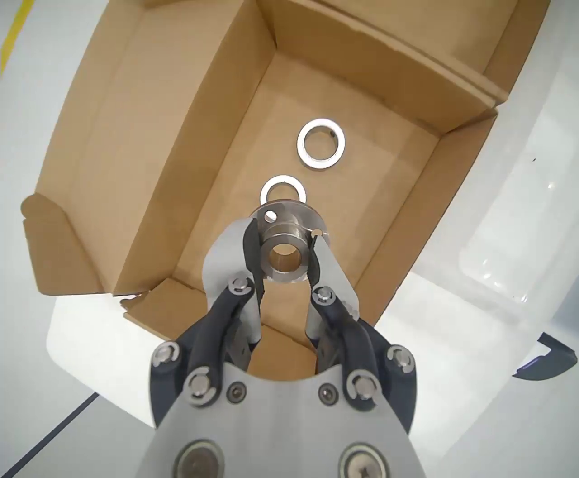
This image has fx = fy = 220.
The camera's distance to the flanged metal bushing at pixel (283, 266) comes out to 13.3 centimetres.
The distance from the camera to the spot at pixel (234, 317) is 7.8 centimetres.
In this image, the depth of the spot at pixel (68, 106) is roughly 28.0 centimetres.
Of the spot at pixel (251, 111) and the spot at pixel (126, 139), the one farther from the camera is the spot at pixel (251, 111).
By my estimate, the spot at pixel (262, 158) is 24.1 centimetres from the camera.
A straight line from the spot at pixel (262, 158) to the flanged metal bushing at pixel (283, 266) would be 15.5 centimetres long.
